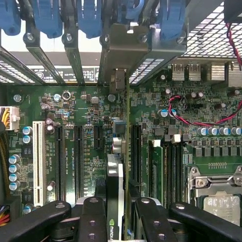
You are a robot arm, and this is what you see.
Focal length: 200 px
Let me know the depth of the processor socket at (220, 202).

0.227 meters

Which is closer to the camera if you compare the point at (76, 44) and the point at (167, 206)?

The point at (76, 44)

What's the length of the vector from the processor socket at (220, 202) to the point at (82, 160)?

0.161 meters

